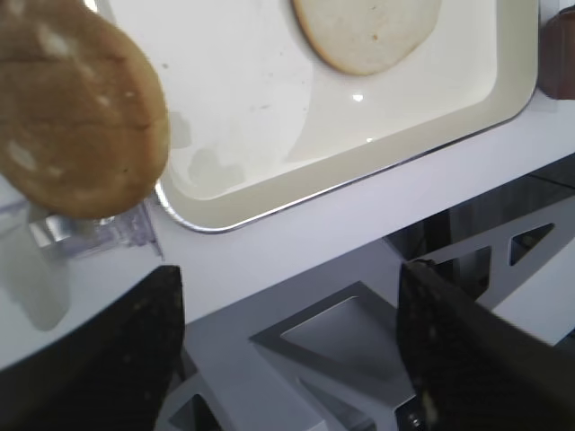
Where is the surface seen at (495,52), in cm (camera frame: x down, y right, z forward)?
(-9.7, 14.1, 30.3)

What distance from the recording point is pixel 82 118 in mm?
164

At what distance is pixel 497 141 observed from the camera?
330 millimetres

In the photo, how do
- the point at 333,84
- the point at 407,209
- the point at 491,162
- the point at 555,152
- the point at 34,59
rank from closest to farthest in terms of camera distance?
the point at 34,59 < the point at 333,84 < the point at 407,209 < the point at 491,162 < the point at 555,152

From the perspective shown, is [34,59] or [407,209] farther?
[407,209]

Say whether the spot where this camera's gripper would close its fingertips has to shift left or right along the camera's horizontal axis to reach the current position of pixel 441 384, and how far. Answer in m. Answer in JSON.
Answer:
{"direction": "right", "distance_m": 0.031}

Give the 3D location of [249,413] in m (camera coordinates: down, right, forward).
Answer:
(0.219, -0.039, 0.445)

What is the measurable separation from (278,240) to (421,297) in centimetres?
17.3

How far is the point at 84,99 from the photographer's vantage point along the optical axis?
0.526 ft

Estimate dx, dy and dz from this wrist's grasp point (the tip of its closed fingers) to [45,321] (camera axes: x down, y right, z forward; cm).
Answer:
(1.9, -9.1, 4.2)

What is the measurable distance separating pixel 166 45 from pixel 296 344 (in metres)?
0.366

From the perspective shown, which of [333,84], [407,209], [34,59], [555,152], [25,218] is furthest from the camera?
[555,152]

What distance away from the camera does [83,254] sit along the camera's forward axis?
0.722 ft

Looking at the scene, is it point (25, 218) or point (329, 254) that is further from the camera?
point (329, 254)

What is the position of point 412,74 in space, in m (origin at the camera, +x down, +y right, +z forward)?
(-0.076, 0.078, 0.277)

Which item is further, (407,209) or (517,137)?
(517,137)

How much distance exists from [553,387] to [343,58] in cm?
20.3

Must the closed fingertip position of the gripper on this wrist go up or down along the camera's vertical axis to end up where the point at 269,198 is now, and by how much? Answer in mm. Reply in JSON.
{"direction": "up", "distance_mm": 26}

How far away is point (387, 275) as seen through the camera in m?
0.564

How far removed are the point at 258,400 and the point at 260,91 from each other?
0.346m

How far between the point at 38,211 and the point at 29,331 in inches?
2.88

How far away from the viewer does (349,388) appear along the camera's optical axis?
0.380m

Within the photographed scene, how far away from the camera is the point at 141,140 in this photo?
0.164 meters

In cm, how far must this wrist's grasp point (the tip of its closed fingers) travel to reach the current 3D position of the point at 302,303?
44.0

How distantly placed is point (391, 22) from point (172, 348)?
20.6 cm

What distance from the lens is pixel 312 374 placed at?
420mm

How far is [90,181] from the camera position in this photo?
0.175 metres
